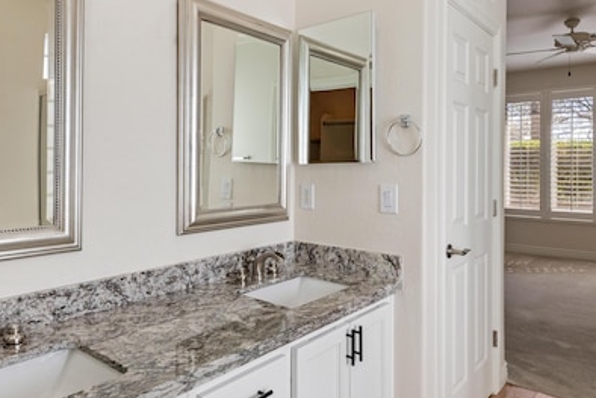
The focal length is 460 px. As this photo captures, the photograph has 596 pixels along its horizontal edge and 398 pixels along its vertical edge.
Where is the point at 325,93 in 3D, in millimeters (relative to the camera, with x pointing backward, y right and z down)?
(-2197, 126, -501)

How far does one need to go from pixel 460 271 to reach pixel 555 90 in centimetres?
575

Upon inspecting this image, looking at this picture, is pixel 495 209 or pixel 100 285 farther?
pixel 495 209

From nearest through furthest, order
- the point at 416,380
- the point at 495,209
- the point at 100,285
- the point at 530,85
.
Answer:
the point at 100,285 → the point at 416,380 → the point at 495,209 → the point at 530,85

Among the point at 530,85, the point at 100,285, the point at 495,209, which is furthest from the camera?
the point at 530,85

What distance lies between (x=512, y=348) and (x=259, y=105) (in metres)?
2.68

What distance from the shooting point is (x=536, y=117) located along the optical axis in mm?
7092

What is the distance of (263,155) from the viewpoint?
2.18 metres

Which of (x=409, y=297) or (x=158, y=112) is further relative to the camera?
(x=409, y=297)

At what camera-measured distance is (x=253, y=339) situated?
4.29 feet

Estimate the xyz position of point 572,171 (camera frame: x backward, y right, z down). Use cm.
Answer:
(-686, 386, -38)

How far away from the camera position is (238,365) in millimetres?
1229

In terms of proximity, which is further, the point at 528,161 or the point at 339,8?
the point at 528,161

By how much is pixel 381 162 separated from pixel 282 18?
2.87 feet

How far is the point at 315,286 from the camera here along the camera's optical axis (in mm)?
2095

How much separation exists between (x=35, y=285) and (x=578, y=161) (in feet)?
23.7

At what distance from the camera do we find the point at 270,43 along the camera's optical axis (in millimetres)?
2174

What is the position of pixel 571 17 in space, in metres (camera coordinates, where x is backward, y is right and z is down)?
(-4.76, 2.66, -1.78)

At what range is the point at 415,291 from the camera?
1976 mm

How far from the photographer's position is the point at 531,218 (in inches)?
286

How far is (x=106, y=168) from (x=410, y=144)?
1.21m

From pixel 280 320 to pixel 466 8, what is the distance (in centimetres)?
175

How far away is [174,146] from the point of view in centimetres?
174
